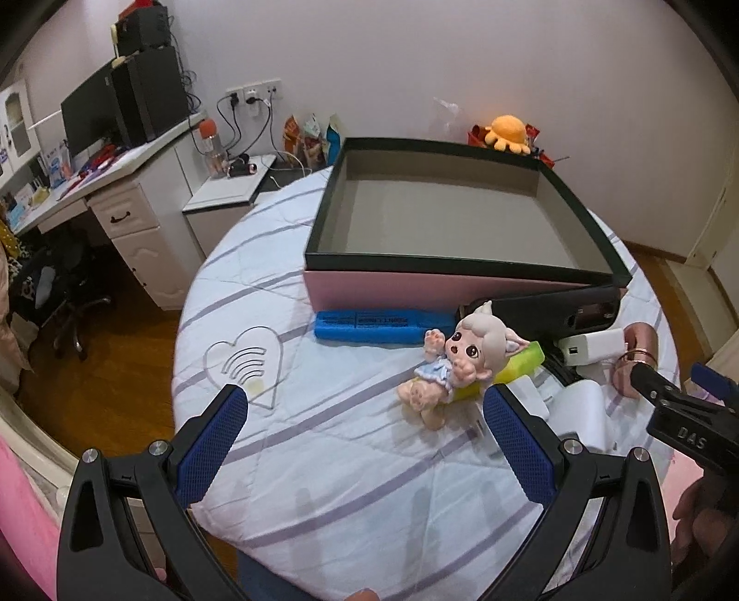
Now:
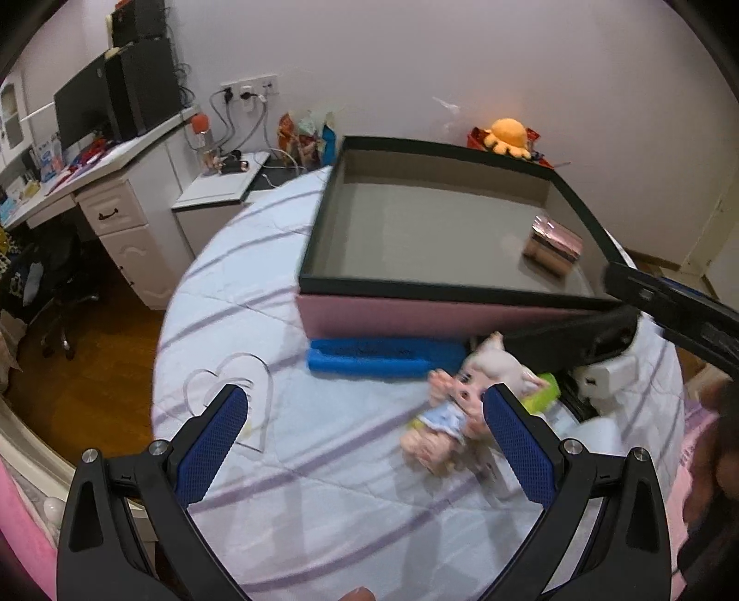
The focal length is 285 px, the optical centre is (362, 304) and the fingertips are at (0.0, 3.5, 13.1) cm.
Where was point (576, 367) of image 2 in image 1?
[561, 339]
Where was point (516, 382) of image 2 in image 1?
[500, 340]
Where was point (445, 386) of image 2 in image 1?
[438, 342]
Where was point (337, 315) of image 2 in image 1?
[340, 288]
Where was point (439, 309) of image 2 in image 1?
[430, 279]
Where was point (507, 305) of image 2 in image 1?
[496, 276]
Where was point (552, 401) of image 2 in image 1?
[538, 367]
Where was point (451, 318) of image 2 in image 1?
[445, 289]
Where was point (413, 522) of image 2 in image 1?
[408, 473]
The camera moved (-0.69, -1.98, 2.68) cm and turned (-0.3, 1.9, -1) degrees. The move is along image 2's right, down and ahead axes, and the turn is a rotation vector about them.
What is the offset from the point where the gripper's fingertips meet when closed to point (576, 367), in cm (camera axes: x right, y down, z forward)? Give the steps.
In image 1: (561, 339)
Lens distortion: too large to triangulate
Estimated depth ≈ 16.2 cm
Right of the camera ≈ 15.7 cm
Down from the camera ≈ 4.6 cm
From the fingertips = (right, down, depth) − fingertips = (15.7, 4.6, 16.2) − (0.0, 3.5, 13.1) = (15.7, 1.1, 3.1) cm
Between the fingers? no
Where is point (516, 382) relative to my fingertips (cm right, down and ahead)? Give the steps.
In image 1: (500, 340)
Lens distortion: too large to triangulate
Estimated depth ≈ 12.3 cm
Right of the camera ≈ 7.6 cm
Down from the camera ≈ 3.8 cm
From the fingertips = (right, down, depth) − fingertips = (7.6, 3.8, 12.3) − (0.0, 3.5, 13.1) = (7.6, 0.3, -0.8) cm
Between the fingers? no
